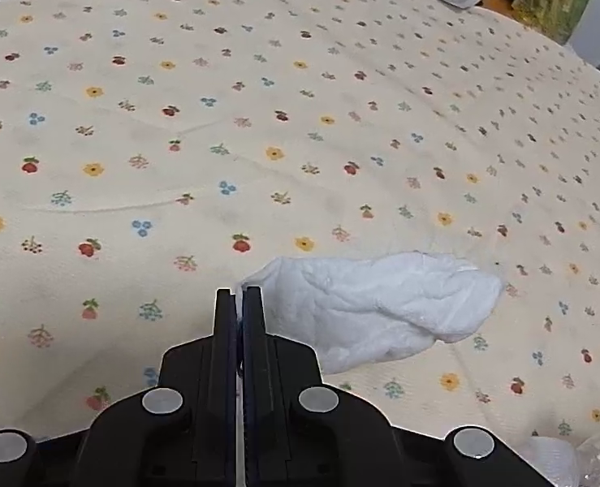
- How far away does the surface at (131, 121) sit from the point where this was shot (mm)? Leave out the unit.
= 211
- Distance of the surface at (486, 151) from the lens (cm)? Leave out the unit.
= 29.6
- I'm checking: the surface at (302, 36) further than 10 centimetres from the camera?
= yes
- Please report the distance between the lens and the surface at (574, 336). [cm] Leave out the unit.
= 22.4
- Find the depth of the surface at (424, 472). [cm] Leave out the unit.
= 7.6
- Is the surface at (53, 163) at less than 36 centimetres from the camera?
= yes
